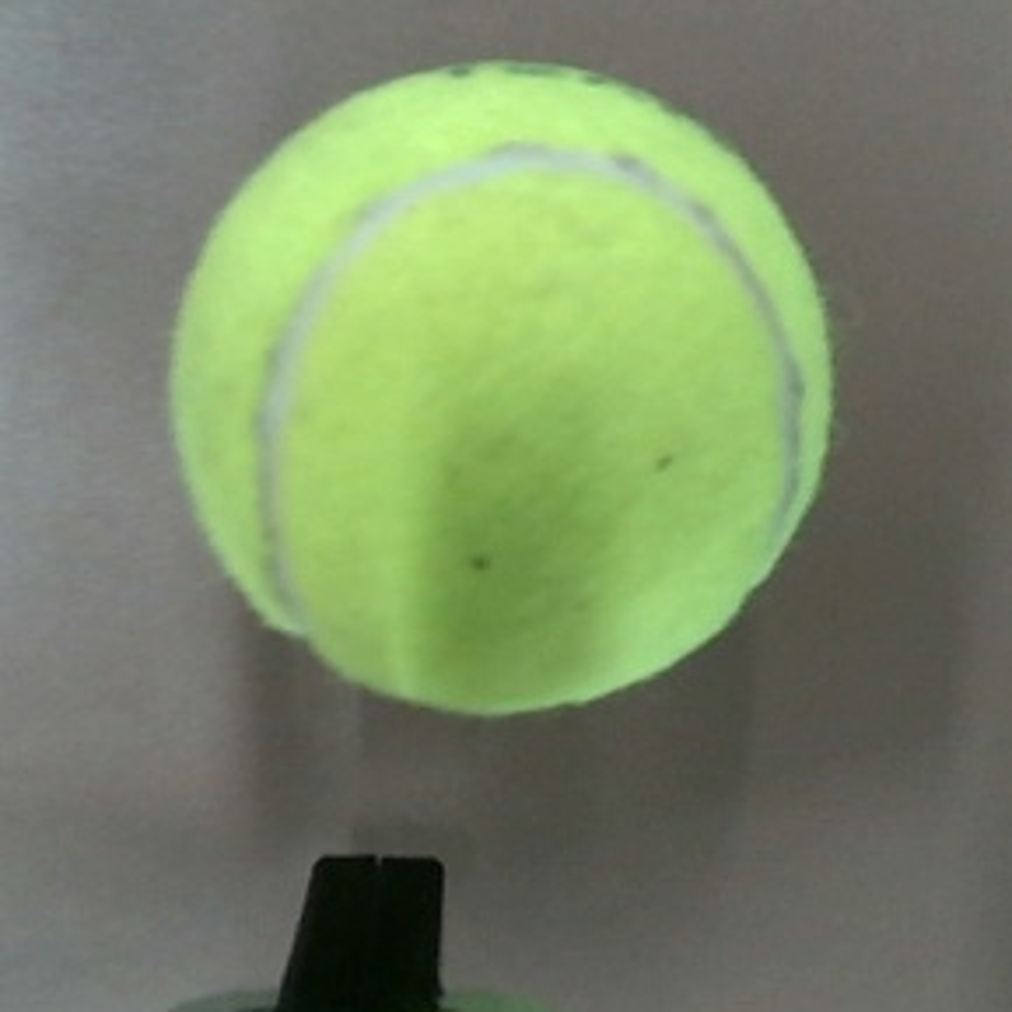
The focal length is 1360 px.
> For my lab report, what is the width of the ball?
2.5 inches.
